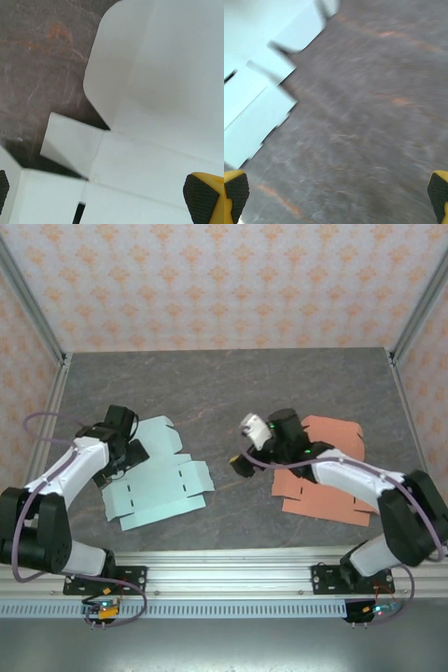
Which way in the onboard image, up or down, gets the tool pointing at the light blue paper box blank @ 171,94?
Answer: Up.
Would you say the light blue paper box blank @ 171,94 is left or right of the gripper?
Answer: Right.
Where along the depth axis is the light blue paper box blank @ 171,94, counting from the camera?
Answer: 5.8 inches.
